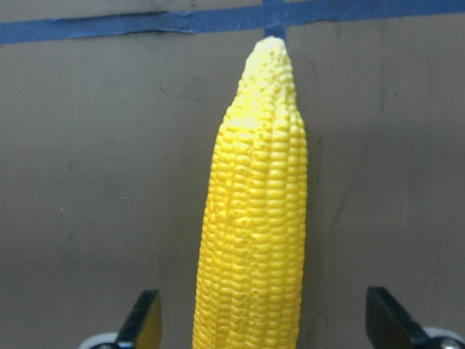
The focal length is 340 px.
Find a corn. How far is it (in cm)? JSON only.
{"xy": [251, 259], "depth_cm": 13.8}
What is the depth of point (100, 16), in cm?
16.7
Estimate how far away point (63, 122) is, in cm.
18.2
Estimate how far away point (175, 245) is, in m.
0.191
